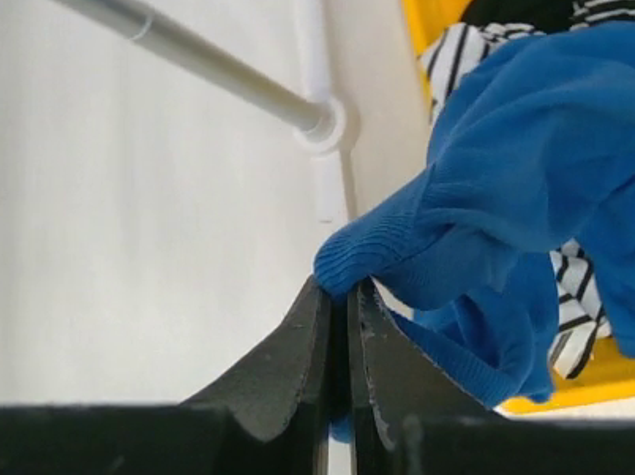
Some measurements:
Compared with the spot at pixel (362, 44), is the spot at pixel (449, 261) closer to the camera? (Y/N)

Y.

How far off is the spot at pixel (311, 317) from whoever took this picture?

11.0 cm.

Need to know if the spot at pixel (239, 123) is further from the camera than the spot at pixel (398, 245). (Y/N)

Y.

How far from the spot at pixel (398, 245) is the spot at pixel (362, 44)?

46.8 cm.

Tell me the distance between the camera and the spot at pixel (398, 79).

55.2 cm.

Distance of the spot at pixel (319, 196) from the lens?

55.3 cm.

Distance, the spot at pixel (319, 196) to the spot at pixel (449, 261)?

40.5 cm.

